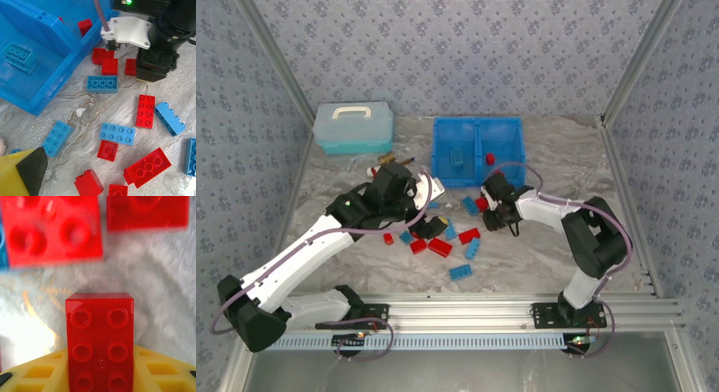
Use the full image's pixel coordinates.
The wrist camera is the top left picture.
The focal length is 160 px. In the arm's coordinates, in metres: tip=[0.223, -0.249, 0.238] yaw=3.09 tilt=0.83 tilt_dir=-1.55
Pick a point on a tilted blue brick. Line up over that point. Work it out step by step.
Tilted blue brick: at (169, 118)
Spot straight below the gripper: (131, 160)
Offset right in the image: about 0.071 m
Offset up in the image: about 0.072 m
Image right, in the arm's axes = (cos(yaw), sin(yaw)) = (cos(3.09), sin(3.09)) = (-0.999, 0.052)
Image up, in the arm's axes = (-sin(yaw), cos(yaw)) = (-0.052, -0.999)
Move = offset right * image right + offset up * image up = 0.071 * (-0.999, 0.052) + 0.072 * (-0.052, -0.999) = (-0.075, -0.068) m
Goal = tip + move = (0.223, -0.249) + (-0.075, -0.068) = (0.148, -0.317) m
Distance to move = sqrt((-0.075)^2 + (-0.068)^2) = 0.101 m
Lined up already (within 0.02 m)? 0.101 >= 0.02, so no
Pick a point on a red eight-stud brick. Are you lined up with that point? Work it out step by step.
Red eight-stud brick: at (145, 111)
Spot straight below the gripper: (131, 160)
Offset right in the image: about 0.030 m
Offset up in the image: about 0.089 m
Image right, in the arm's axes = (cos(yaw), sin(yaw)) = (cos(3.09), sin(3.09)) = (-0.999, 0.052)
Image up, in the arm's axes = (-sin(yaw), cos(yaw)) = (-0.052, -0.999)
Move = offset right * image right + offset up * image up = 0.030 * (-0.999, 0.052) + 0.089 * (-0.052, -0.999) = (-0.035, -0.087) m
Goal = tip + move = (0.223, -0.249) + (-0.035, -0.087) = (0.188, -0.336) m
Distance to move = sqrt((-0.035)^2 + (-0.087)^2) = 0.094 m
Lined up (within 0.02 m)? 0.094 >= 0.02, so no
